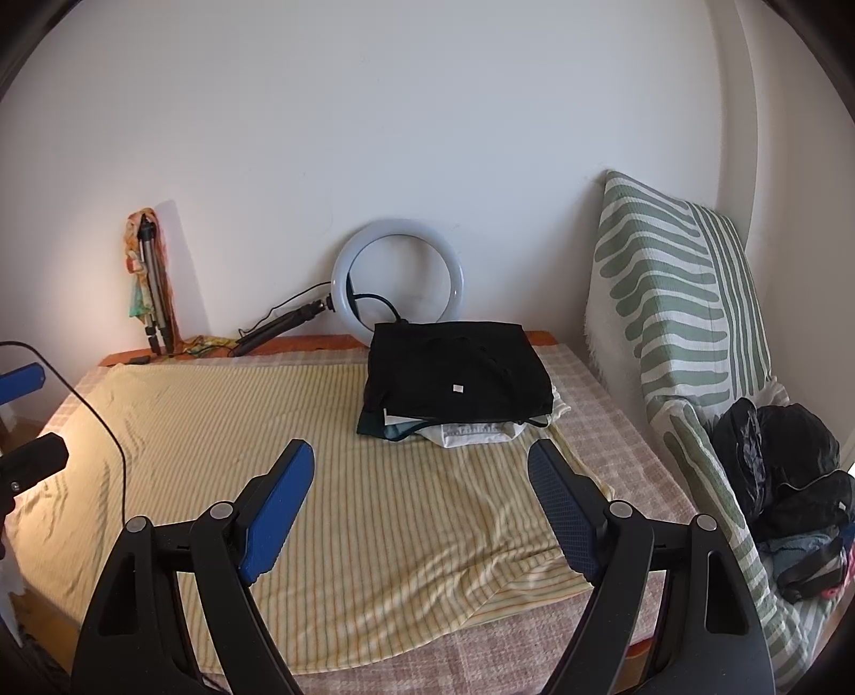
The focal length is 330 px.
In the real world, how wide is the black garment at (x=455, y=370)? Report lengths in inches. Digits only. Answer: 9.4
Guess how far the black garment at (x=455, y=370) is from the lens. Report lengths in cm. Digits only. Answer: 41.4
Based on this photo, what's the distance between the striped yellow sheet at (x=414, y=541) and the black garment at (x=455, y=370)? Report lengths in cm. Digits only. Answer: 21.5
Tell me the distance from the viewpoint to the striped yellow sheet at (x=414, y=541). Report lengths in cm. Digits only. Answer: 28.3
